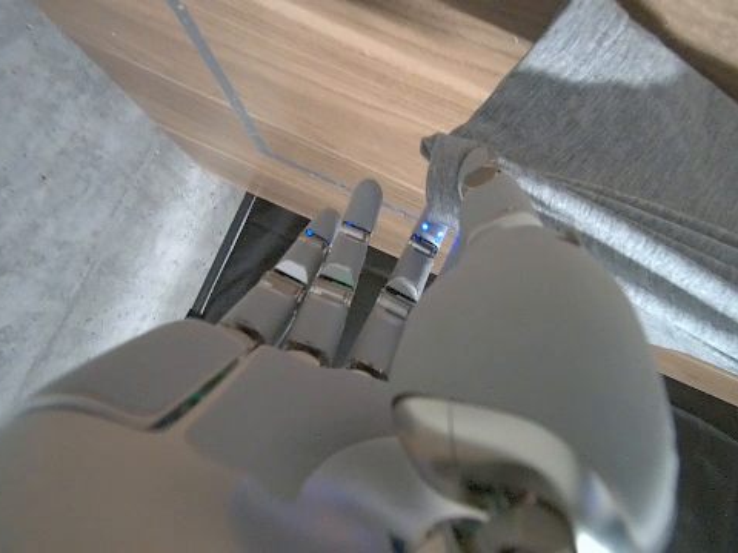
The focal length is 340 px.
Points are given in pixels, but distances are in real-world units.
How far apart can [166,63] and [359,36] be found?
0.842 ft

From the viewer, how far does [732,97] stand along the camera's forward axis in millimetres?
152

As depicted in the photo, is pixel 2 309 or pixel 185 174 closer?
pixel 2 309

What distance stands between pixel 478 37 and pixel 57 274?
615 millimetres

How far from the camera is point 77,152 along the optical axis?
47.7cm

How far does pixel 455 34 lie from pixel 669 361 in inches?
28.07

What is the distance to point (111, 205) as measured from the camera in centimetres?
55.2

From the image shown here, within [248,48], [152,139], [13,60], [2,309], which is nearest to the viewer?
[248,48]

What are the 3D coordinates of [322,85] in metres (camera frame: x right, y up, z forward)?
(-0.039, 0.150, 0.296)

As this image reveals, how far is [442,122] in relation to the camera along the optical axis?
27.5cm

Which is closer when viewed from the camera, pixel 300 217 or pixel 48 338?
pixel 48 338

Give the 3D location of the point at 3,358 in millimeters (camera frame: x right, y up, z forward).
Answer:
(-507, -107, 505)

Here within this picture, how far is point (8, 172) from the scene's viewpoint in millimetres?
416

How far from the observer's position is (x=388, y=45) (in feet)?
0.750

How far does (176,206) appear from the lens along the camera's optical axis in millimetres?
680

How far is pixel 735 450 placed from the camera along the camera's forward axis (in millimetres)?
660

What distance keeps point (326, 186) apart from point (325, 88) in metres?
0.216

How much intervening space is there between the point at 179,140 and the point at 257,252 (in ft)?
0.776

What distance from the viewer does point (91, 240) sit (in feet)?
1.782

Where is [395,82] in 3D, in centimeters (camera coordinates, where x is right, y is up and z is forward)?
(2.1, 13.3, 25.6)

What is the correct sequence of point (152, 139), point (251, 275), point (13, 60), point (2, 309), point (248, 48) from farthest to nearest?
1. point (251, 275)
2. point (152, 139)
3. point (2, 309)
4. point (13, 60)
5. point (248, 48)

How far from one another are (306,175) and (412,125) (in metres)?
0.245

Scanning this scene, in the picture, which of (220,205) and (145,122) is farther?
(220,205)
